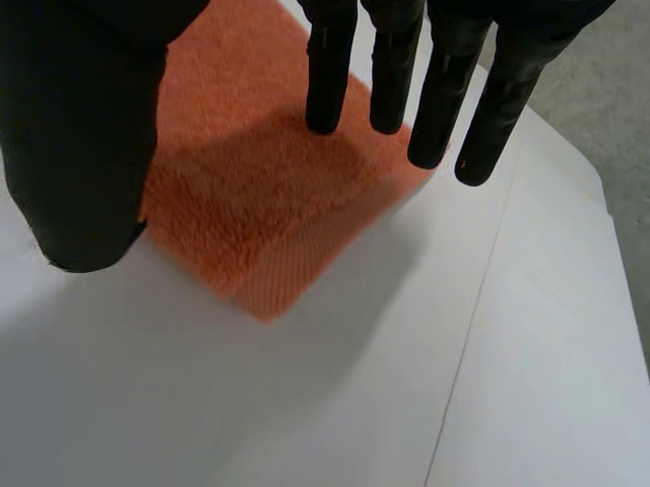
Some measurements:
### For this image, determine the depth of the surface at (x=132, y=286). Give it in cm. Roughly is fine.
around 12 cm

### What's the distance to the surface at (x=294, y=328) from the camera position? Give it in cm. Roughly is fine.
around 14 cm

### How far is the surface at (x=551, y=302) away from the surface at (x=569, y=84)? Give it in cm. Roughly is fine.
around 43 cm

### How far into the scene is the surface at (x=525, y=442), counting from the camera? Give it in cm. Roughly is fine.
around 16 cm

### How big is the depth gap between the surface at (x=551, y=302) and the surface at (x=131, y=338)? Give it in cm. Roughly is fine.
around 13 cm

### Estimate depth: the surface at (x=569, y=84). Give it in cm. Roughly is fine.
around 53 cm

### Estimate depth: the surface at (x=497, y=251). Give it in cm. Roughly is fine.
around 24 cm

### What's the spatial distance between the surface at (x=525, y=442) and the surface at (x=132, y=286)? Give it in cm. Roughly is fine.
around 16 cm

